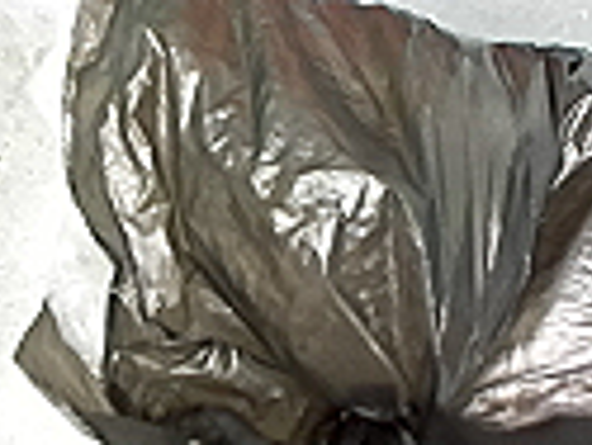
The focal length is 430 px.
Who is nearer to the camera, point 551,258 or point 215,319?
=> Point 551,258
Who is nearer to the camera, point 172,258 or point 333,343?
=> Point 333,343
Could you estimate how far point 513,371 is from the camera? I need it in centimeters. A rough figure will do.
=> Around 12 cm
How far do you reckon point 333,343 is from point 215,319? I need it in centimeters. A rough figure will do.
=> Around 4 cm
